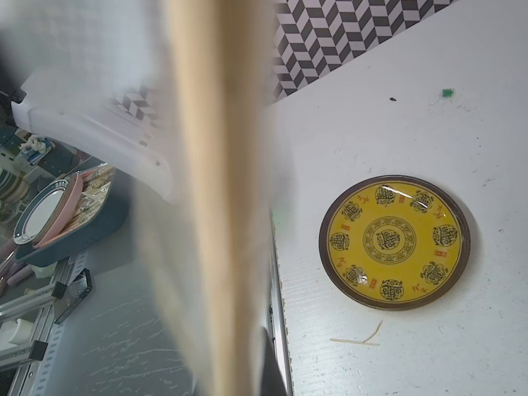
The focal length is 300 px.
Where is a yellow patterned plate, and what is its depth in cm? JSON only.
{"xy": [395, 228], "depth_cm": 34.3}
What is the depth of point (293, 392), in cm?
31.1
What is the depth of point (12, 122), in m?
0.293
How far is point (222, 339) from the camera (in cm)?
7.2
